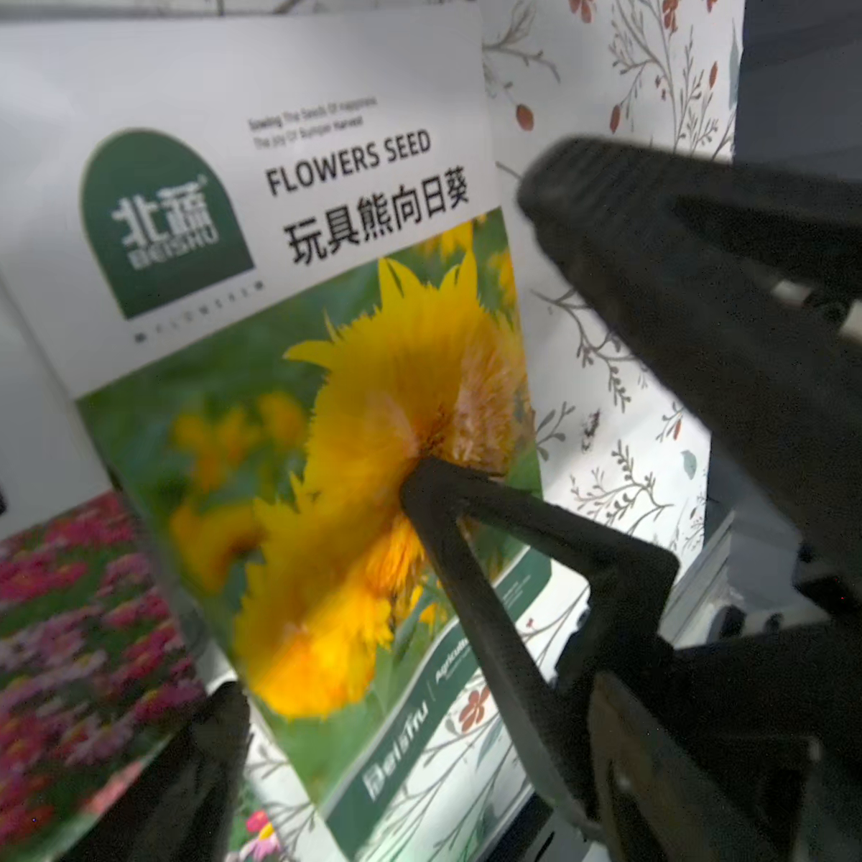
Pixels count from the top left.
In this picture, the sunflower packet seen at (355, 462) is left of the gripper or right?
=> For the sunflower packet seen at (355, 462), it's left.
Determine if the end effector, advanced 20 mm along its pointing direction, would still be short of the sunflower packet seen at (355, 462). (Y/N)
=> Y.
